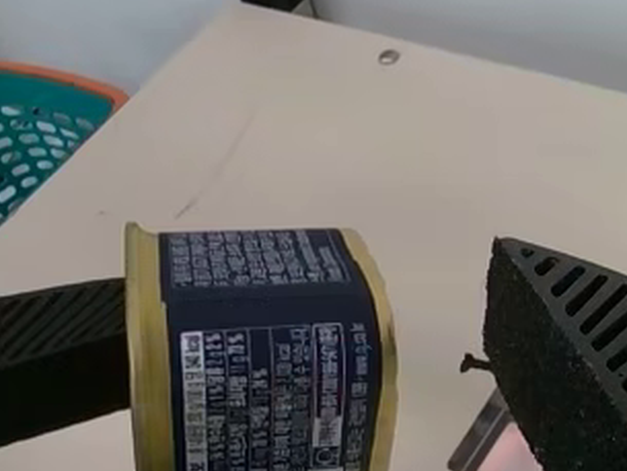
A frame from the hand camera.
Question: What is the distance between the camera and the surface at (554, 46)? Round it. Tell me briefly.
Answer: I'd say 21 in.

Question: Is the surface at (319, 38) more remote from the camera than the surface at (204, 463)?
Answer: yes

Question: What's the depth of the surface at (44, 79) in this frame? Round it. Tell me briefly.
Answer: The surface at (44, 79) sits about 31 in away.

Question: How far back from the lens is the surface at (149, 467)? Round it. Tell me briefly.
Answer: I'd say 6 in.

Question: Along the viewing direction, how far away is the surface at (319, 408)? Round it. Tell me briefly.
Answer: It's about 6 in away.

Question: What depth would a depth sensor at the camera report for the surface at (595, 280)? Round it. Tell me briefly.
Answer: Estimated at 4 in.

Question: What is the direct line distance between the surface at (44, 79) and the surface at (319, 408)? Round it. Tell me briefly.
Answer: Close to 28 in.

